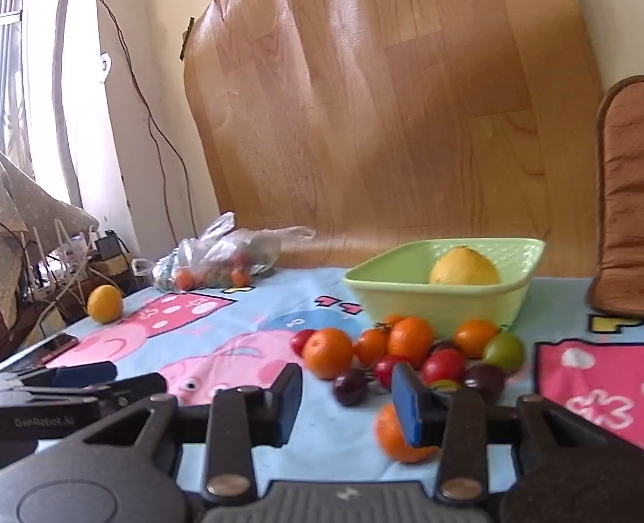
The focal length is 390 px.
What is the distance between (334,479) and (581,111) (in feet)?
1.456

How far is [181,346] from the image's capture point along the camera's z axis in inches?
16.78

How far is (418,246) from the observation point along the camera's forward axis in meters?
0.466

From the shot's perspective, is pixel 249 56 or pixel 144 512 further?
pixel 249 56

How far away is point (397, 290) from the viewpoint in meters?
0.313

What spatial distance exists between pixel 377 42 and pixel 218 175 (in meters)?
0.477

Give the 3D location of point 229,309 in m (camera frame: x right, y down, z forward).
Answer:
(-0.125, 0.064, 0.520)

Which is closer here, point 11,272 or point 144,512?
point 144,512

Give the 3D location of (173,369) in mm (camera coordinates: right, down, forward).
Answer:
(-152, 108, 371)

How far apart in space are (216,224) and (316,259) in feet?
0.639

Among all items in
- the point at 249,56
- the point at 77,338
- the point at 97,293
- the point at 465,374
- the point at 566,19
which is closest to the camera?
the point at 465,374

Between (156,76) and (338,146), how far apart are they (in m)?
0.593

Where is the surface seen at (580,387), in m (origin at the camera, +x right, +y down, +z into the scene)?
(0.165, 0.079, 0.204)

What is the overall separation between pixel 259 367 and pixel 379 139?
0.362m

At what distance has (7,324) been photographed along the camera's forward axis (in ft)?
2.080

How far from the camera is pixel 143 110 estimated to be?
848 mm

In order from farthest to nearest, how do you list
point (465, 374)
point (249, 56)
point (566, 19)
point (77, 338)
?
point (249, 56) > point (77, 338) > point (566, 19) > point (465, 374)

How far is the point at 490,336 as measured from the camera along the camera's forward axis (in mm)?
267

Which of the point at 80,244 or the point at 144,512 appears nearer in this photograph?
the point at 144,512

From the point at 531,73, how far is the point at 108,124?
87.7cm

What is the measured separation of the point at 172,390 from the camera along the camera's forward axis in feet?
1.071

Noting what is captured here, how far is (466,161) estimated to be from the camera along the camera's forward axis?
47.9cm

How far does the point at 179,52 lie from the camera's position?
0.784m
